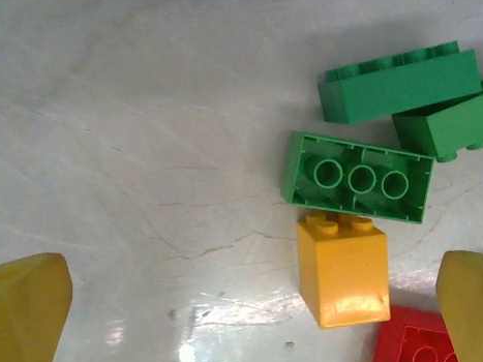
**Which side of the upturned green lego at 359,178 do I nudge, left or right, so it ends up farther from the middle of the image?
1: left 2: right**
1

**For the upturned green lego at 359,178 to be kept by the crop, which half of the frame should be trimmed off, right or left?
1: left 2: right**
1

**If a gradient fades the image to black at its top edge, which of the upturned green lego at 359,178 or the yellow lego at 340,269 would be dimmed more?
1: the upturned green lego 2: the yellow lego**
1

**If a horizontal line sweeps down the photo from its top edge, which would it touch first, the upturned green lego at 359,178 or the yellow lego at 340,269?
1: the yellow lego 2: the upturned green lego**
2

